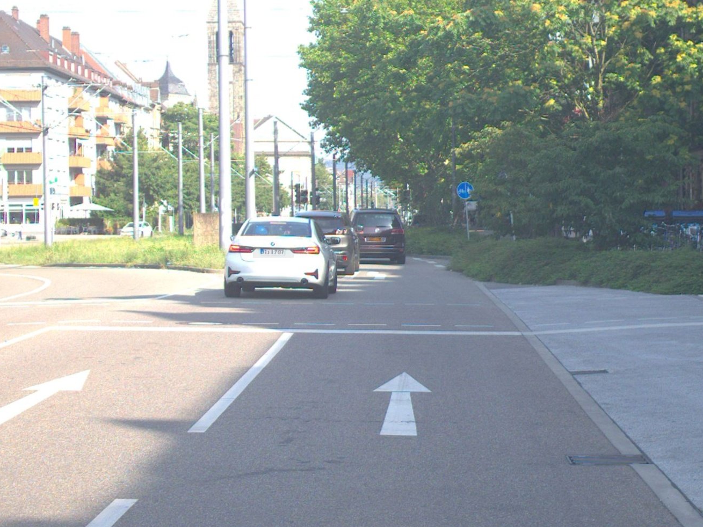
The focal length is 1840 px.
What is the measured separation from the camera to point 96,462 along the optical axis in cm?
1134

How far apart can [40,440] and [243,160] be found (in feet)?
121

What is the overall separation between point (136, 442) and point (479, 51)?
5574 cm

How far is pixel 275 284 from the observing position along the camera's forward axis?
1274 inches

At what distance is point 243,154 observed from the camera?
48.9 metres

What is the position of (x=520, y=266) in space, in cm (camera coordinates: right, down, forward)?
(372, 7, 4041)

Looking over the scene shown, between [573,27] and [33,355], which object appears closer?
[33,355]

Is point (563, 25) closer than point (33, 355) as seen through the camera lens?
No

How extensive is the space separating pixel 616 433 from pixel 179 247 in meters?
43.5

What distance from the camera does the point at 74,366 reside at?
698 inches

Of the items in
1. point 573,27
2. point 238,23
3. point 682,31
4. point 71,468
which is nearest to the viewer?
point 71,468

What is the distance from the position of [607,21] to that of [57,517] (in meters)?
61.4

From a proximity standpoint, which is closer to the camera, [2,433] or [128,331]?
[2,433]

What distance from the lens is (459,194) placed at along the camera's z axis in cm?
6813

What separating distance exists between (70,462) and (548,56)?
5838 centimetres

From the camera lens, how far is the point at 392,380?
1653 cm

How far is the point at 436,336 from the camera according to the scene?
2202 cm

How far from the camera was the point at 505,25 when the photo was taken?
6559cm

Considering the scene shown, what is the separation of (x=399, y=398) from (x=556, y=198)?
2546 centimetres

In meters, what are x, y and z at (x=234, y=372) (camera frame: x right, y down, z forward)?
(-1.09, 1.01, 17.21)

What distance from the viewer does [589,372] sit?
57.8 ft

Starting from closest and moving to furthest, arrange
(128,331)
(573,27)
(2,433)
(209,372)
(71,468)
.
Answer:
1. (71,468)
2. (2,433)
3. (209,372)
4. (128,331)
5. (573,27)

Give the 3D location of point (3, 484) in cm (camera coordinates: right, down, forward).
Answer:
(-197, 125, 1049)
